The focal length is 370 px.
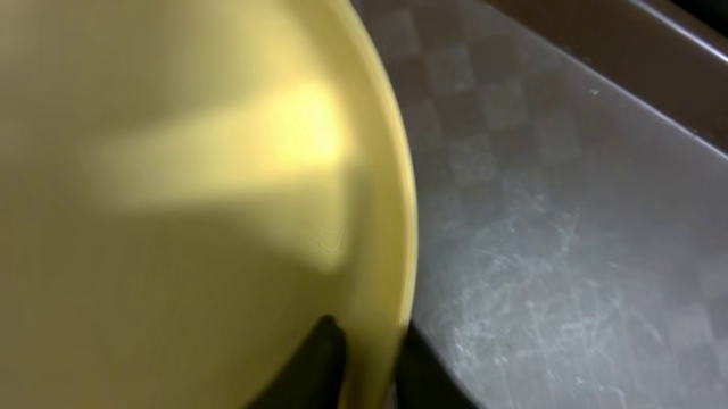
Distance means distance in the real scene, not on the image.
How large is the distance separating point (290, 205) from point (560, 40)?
0.283ft

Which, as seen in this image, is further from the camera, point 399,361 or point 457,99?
point 457,99

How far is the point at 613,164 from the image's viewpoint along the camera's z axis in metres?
0.104

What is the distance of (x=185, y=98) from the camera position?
0.317 ft

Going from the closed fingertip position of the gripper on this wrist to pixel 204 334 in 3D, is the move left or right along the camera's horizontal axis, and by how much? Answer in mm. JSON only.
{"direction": "left", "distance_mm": 43}

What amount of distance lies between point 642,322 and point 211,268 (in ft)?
0.404

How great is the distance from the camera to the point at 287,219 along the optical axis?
98mm

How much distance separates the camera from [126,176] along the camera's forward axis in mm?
97

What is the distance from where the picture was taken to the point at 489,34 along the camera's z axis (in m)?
0.101

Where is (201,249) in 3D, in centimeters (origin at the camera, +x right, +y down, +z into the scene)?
(-4.4, 1.2, 9.9)

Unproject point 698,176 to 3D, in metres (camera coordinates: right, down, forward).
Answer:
(0.095, -0.008, 0.105)

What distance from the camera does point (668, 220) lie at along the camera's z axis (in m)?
0.105

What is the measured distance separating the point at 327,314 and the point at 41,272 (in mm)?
77

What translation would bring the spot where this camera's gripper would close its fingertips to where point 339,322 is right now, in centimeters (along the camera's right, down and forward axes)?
(-0.6, -0.3, 0.3)

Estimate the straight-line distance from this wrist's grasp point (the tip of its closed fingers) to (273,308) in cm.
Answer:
2.5

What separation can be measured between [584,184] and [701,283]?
4.6 centimetres

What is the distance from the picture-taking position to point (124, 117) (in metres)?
0.097

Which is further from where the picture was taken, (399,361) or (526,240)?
(526,240)

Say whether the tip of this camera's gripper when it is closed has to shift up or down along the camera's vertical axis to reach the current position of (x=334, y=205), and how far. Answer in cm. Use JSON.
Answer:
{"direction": "up", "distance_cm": 3.4}

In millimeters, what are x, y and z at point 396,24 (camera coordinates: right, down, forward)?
(8, -49, 100)

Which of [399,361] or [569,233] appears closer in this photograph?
[399,361]

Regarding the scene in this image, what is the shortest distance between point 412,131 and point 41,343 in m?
0.115

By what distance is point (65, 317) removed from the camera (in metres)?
0.098

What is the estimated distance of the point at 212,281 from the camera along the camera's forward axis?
0.099 meters

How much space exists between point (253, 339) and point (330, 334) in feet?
0.090
